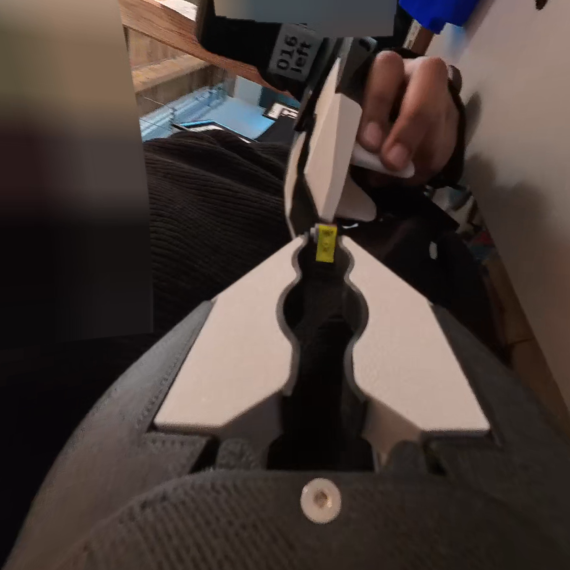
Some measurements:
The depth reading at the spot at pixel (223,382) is eight centimetres.
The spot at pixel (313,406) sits twenty centimetres from the camera.
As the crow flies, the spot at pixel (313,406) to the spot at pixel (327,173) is thirteen centimetres.
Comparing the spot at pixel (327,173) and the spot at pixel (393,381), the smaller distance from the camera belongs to the spot at pixel (393,381).
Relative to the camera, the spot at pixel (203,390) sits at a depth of seven centimetres.
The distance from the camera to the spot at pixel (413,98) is seventeen centimetres.
